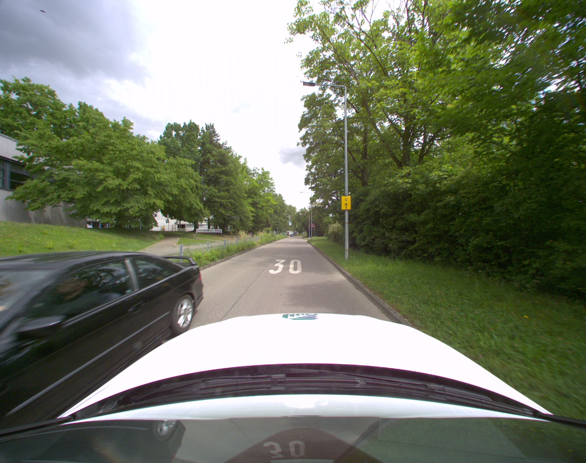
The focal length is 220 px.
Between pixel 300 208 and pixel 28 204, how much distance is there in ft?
212

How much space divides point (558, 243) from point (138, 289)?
651 centimetres

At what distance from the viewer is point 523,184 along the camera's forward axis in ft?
13.4

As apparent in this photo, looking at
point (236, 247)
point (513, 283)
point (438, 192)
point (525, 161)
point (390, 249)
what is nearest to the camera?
point (525, 161)

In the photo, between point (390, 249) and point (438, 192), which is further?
point (390, 249)

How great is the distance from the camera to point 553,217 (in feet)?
12.6

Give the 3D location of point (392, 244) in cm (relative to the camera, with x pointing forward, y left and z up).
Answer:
(950, -414, -61)

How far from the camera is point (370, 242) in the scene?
36.2 ft

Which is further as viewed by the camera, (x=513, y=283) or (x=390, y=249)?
(x=390, y=249)

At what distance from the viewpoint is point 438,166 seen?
24.8ft

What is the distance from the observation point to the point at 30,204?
1972cm

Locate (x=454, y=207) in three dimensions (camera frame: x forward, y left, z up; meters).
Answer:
(6.53, -4.68, 0.68)

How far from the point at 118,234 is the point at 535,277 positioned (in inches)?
1016

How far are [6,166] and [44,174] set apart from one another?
397cm

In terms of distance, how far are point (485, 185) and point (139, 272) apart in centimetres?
818

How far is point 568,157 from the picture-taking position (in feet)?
13.3

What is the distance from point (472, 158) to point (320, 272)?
5358mm

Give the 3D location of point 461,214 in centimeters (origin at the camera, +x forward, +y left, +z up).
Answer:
(644, -483, 46)

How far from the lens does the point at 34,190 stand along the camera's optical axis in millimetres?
18053

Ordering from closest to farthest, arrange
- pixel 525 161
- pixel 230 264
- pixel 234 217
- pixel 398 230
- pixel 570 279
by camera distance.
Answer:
pixel 570 279, pixel 525 161, pixel 398 230, pixel 230 264, pixel 234 217

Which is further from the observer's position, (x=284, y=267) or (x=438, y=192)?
(x=284, y=267)

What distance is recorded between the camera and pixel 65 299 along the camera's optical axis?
2590mm

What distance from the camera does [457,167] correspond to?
24.0 feet
